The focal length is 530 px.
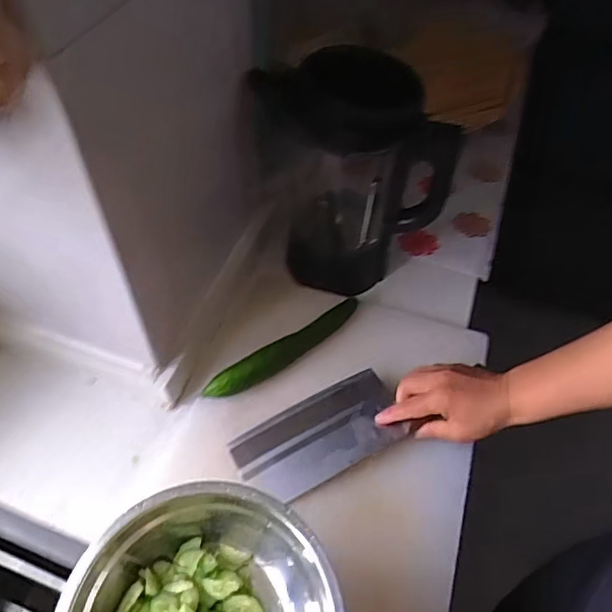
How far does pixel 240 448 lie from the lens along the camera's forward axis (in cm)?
60.4

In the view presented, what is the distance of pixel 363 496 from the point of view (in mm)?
581

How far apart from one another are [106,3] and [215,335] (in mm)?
413

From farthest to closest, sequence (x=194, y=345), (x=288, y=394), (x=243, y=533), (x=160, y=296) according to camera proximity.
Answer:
(x=160, y=296) > (x=194, y=345) > (x=288, y=394) > (x=243, y=533)

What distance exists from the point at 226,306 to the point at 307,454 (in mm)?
249

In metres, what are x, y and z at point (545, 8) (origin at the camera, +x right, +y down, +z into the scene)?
(0.466, -0.581, 1.051)

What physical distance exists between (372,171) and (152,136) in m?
0.30

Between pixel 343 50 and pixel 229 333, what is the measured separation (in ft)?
1.27

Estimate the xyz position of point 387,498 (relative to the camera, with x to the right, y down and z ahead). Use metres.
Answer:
(0.087, 0.207, 0.580)

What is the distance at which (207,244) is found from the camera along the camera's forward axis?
84.4 centimetres

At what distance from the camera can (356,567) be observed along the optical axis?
538 mm

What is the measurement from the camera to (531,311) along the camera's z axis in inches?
34.67

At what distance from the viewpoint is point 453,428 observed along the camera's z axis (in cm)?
56.3

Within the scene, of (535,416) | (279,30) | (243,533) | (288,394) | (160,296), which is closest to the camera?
(243,533)

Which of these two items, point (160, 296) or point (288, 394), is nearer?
point (288, 394)

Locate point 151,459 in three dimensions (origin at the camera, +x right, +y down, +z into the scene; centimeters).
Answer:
(-17.7, 17.6, 60.9)

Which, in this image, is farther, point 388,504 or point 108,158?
point 108,158

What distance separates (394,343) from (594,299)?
39.9 centimetres

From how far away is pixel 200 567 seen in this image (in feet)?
1.49

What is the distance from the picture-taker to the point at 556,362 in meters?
0.53

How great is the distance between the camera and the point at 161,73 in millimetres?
571

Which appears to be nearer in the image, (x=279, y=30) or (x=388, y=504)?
(x=388, y=504)

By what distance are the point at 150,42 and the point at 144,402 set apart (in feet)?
1.33
